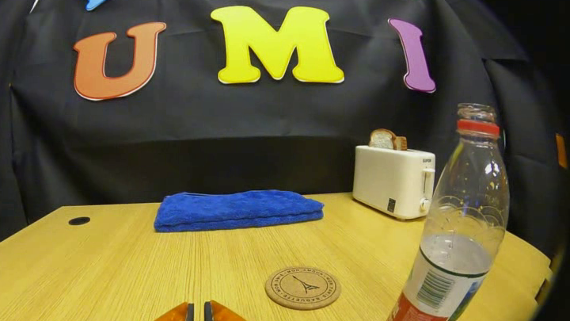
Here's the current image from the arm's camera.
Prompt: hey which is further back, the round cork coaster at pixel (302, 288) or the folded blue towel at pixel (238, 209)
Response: the folded blue towel

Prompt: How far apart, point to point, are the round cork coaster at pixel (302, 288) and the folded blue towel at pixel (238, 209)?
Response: 9.7 inches

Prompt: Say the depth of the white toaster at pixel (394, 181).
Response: 20.1 inches

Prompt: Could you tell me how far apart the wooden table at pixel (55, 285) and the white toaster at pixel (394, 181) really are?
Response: 24.6 inches

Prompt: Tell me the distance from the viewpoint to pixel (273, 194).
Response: 22.6 inches

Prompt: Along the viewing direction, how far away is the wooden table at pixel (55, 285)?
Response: 6.8 inches

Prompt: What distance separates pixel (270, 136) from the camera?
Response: 24.9 inches

